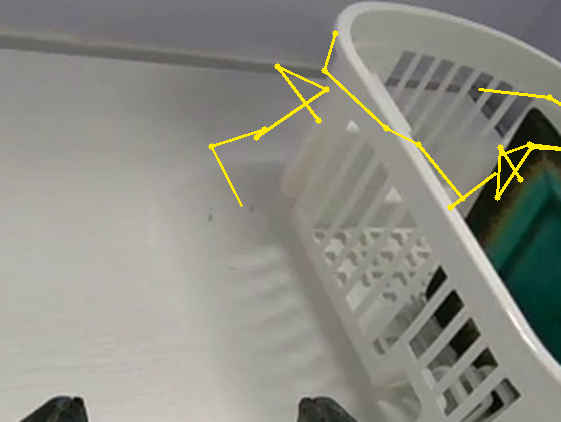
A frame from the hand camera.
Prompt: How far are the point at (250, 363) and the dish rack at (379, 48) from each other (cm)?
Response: Straight-line distance, the point at (250, 363) to the dish rack at (379, 48): 27.7 cm.

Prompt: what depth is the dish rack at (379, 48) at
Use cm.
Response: The z-distance from the camera to the dish rack at (379, 48) is 66.6 cm.

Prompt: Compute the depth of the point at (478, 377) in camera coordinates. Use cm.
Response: The photo places the point at (478, 377) at a depth of 48.5 cm.

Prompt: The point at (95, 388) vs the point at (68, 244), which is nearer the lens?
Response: The nearer to the camera, of the point at (95, 388) and the point at (68, 244), is the point at (95, 388).

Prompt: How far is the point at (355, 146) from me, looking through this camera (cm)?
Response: The z-distance from the camera to the point at (355, 146) is 59.4 cm.

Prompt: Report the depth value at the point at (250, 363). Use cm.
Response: From the look of it, the point at (250, 363) is 55.4 cm from the camera.

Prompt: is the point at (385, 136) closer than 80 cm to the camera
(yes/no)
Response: yes

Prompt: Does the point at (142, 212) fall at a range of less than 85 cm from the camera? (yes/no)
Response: yes

